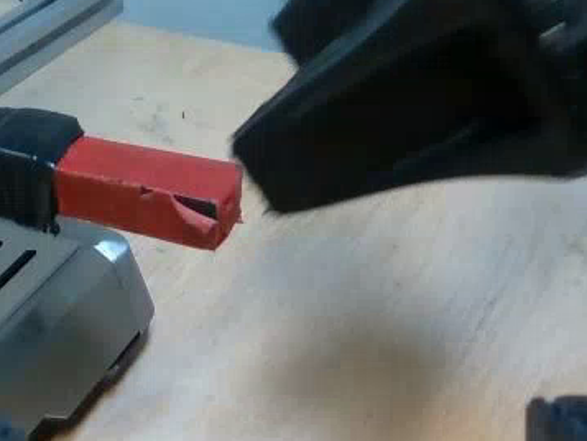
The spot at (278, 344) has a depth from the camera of 17.0 inches.
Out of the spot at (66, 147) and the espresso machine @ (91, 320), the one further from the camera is the espresso machine @ (91, 320).
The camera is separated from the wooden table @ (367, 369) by 16.5 inches.
